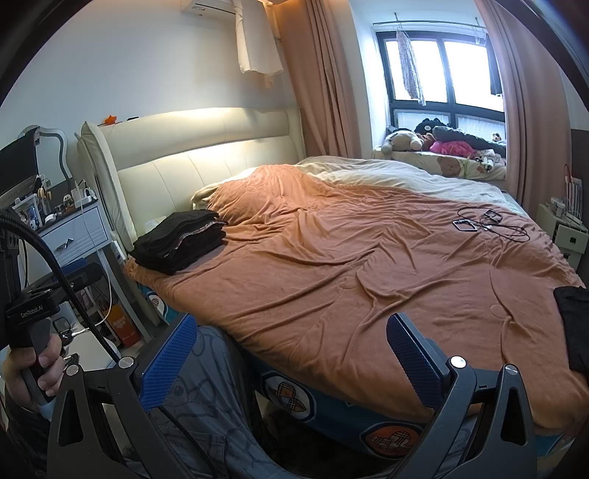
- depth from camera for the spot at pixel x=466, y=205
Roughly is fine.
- 0.88 m
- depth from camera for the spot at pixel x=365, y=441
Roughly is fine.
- 0.37 m
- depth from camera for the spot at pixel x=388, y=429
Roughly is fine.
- 0.32 m
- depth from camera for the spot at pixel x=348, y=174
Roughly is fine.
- 1.34 m
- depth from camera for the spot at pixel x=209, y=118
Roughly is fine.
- 1.19 m
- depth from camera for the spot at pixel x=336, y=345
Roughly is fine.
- 0.38 m
